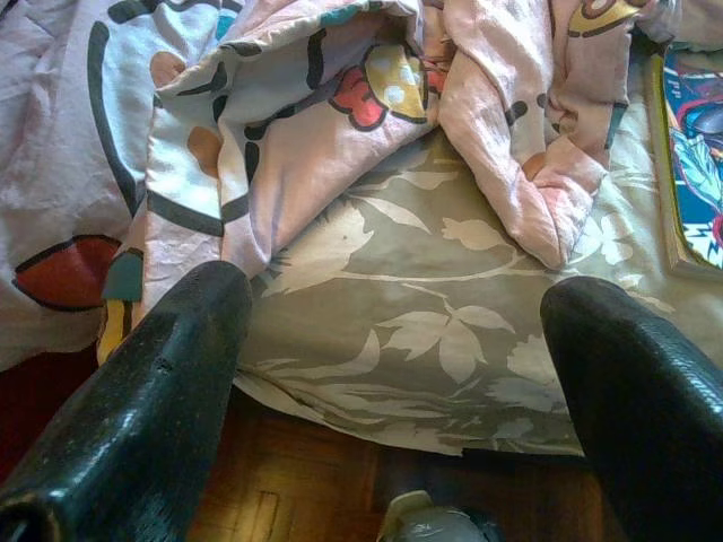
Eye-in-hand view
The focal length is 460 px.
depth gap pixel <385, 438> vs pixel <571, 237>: 155 mm
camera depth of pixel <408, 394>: 358 mm
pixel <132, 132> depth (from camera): 267 mm
